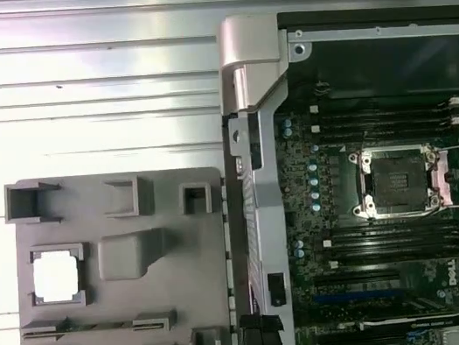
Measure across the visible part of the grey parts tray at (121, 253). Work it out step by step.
Actual span ≈ 21.6 cm
Edge pixels: (18, 280), (226, 264)
Span in pixels = √((226 - 18)² + (280 - 264)²) = 209 px
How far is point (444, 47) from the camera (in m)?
0.260
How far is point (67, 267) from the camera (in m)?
0.345
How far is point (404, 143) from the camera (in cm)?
36.5
